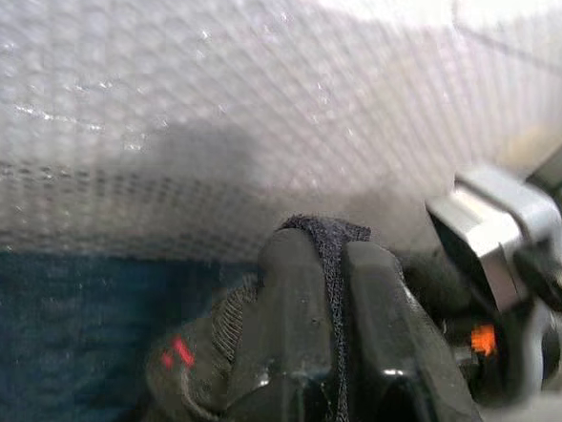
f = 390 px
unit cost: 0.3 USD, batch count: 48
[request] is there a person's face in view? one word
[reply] No
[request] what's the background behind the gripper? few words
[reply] Pale, bubble-textured translucent sheet
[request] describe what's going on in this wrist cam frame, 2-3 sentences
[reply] Two dark gripper fingers are closed on a piece of dark fabric, with a greyish fabric item with red marks beside them. Behind them is a pale, translucent sheet with a bubble-like texture, and a dark blue area sits at the lower left. A silver and black device with an orange spot is on the right.
[request] I'd like the distance from the camera to the point at 244,79.
[reply] 157 mm
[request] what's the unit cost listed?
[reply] The unit cost is 0.3 USD.
